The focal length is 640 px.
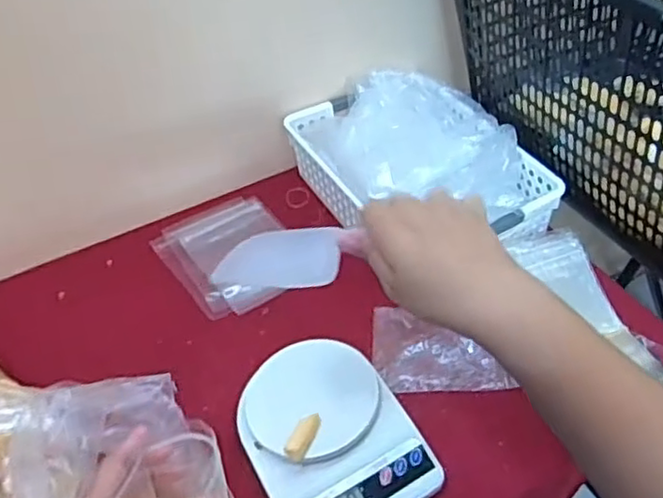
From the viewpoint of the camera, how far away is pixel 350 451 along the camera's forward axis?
0.566 metres

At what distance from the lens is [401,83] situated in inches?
31.64

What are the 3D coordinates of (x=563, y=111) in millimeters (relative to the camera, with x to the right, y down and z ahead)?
(250, -149, 652)

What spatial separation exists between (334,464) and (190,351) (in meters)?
0.205

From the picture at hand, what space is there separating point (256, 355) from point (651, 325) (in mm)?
403

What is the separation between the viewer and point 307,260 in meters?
0.428

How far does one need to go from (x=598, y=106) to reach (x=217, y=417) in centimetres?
46.4

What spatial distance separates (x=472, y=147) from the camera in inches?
27.16

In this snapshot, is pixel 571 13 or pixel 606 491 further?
pixel 571 13

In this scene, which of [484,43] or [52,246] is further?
[52,246]

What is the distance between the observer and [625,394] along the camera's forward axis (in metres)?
0.345

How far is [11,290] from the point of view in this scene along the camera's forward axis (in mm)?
772

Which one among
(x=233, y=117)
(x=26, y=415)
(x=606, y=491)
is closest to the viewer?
(x=606, y=491)

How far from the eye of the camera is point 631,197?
24.58 inches

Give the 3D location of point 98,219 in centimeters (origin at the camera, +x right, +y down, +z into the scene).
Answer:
(-27.3, -3.9, 85.5)

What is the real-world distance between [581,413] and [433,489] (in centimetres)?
22.9

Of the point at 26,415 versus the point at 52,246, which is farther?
the point at 52,246

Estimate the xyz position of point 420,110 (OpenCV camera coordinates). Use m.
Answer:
(0.108, -0.165, 0.746)

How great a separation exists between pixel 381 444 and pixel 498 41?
0.458m

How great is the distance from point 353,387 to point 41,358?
0.308 meters

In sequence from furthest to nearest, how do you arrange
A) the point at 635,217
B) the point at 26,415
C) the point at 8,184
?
the point at 8,184
the point at 635,217
the point at 26,415

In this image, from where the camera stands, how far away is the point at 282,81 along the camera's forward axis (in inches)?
35.74

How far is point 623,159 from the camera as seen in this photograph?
0.600m
